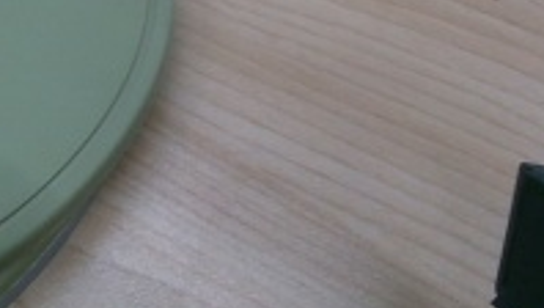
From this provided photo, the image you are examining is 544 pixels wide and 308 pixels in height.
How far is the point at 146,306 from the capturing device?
11.1 centimetres

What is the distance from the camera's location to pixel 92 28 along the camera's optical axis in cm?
11.4

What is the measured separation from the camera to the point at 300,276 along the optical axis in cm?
11.9

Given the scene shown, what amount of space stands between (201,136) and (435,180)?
0.051 meters

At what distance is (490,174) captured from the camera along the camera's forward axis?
0.457 ft

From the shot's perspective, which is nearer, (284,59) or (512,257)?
(512,257)

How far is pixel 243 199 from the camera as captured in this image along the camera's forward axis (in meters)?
0.126

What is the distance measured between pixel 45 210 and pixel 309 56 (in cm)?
7.6

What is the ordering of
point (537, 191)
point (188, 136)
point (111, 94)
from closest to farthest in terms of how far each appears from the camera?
point (537, 191) → point (111, 94) → point (188, 136)

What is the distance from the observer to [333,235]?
125 mm

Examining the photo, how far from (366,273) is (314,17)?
6.7cm

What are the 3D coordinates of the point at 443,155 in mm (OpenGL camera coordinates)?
(37, 0, -140)

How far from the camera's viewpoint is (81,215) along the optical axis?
116mm

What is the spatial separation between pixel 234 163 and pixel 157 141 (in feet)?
0.057

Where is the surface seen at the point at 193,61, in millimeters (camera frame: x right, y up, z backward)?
(-19, 22, -141)

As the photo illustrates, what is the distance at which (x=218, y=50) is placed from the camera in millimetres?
144

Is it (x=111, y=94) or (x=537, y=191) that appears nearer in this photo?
(x=537, y=191)

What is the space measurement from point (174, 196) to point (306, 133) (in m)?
0.033

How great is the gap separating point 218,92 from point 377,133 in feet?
0.122

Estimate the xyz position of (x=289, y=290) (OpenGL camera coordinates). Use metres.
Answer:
(0.003, -0.026, -0.118)

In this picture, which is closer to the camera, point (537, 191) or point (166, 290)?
point (537, 191)

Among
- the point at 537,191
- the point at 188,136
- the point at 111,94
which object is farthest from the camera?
the point at 188,136

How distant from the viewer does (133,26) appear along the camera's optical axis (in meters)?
0.116
